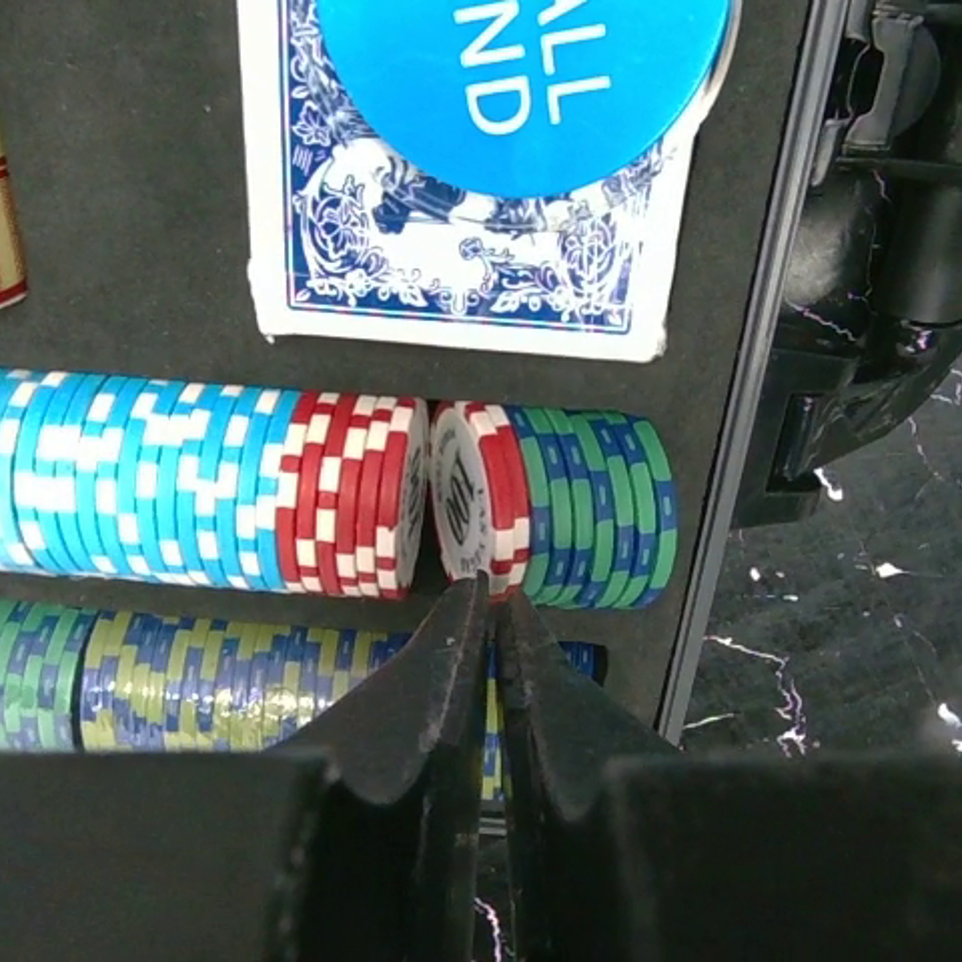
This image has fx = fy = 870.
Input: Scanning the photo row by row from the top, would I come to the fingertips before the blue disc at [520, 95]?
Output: No.
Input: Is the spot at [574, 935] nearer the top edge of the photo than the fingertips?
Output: No.
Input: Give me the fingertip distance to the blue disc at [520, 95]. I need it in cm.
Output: Estimated at 7.9 centimetres.
